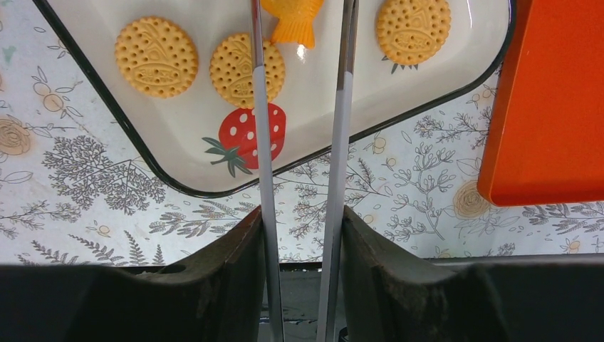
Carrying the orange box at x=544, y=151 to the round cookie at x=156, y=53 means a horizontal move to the left in the frame.
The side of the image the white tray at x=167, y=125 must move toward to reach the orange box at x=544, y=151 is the right.
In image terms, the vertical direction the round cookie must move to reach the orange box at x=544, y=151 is down.
